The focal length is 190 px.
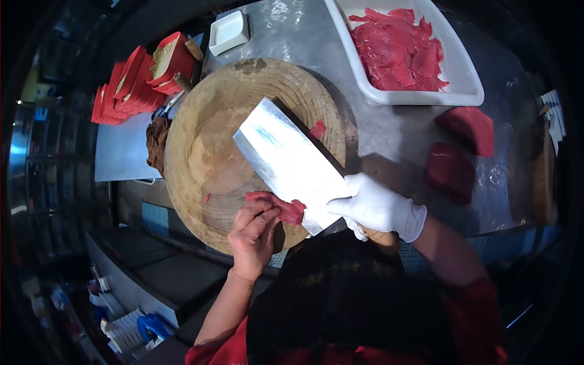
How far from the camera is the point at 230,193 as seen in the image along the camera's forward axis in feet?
1.134

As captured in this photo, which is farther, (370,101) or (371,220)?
(370,101)

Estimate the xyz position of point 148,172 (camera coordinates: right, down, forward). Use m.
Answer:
(-0.495, -0.040, 0.543)

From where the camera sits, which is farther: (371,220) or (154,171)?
(154,171)

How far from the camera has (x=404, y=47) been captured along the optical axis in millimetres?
258

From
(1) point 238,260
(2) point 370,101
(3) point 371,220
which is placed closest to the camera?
(3) point 371,220

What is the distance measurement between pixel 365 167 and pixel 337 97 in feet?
0.578

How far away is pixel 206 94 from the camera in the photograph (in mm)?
356

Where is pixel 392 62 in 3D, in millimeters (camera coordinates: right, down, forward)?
(228, -260, 288)

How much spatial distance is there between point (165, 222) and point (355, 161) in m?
1.761

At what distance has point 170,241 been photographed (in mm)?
1472

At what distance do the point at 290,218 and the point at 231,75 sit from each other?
314mm

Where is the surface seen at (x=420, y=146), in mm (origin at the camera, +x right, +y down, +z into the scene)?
(314, -86, 345)

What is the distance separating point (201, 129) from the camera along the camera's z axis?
0.361m

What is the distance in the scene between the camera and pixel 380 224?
22.0 centimetres

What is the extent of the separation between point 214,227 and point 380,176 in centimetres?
37.2

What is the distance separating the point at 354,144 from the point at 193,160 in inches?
13.94

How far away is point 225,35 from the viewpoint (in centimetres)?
43.9

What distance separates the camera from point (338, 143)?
294 mm

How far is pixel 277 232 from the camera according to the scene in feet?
1.069

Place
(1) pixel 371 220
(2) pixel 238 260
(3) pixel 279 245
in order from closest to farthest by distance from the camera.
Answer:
(1) pixel 371 220 → (2) pixel 238 260 → (3) pixel 279 245

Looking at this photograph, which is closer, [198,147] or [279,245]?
[279,245]

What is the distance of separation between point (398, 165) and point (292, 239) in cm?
28.4
